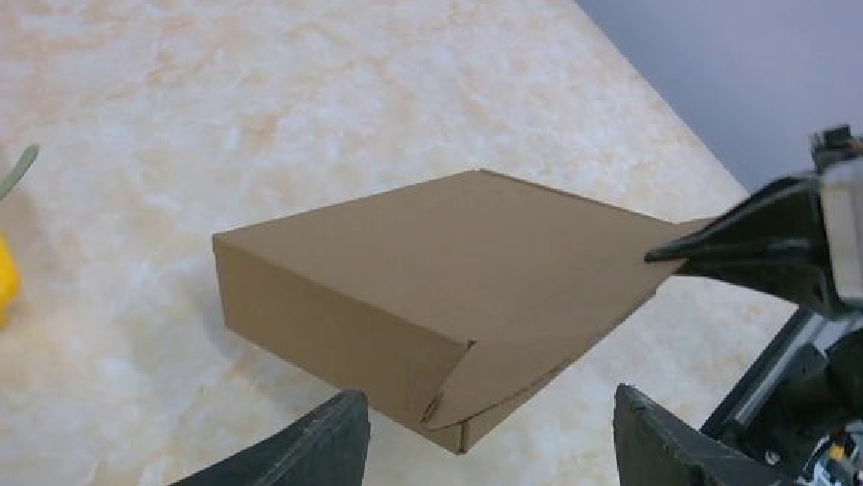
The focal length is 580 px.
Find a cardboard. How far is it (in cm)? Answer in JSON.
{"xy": [441, 297], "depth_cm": 28.3}
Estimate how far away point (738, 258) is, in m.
0.267
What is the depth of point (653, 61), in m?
0.848
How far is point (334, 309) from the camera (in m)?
0.287
